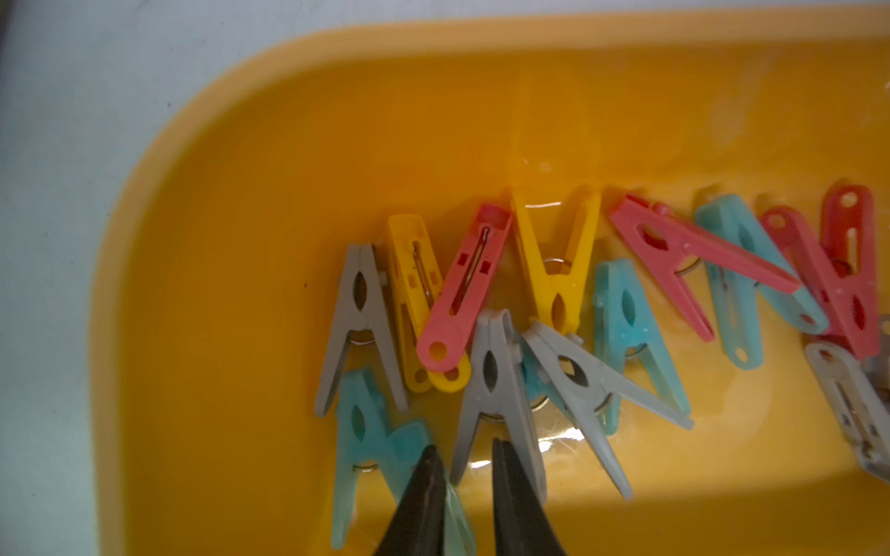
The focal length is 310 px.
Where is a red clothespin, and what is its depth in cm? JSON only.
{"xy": [455, 309], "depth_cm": 9.6}
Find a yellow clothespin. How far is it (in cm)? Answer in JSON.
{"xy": [415, 276], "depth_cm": 9.7}
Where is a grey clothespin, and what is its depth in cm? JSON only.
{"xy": [359, 313], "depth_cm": 10.5}
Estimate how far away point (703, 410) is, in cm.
11.6
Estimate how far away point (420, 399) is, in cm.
11.3
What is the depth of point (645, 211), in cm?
10.4
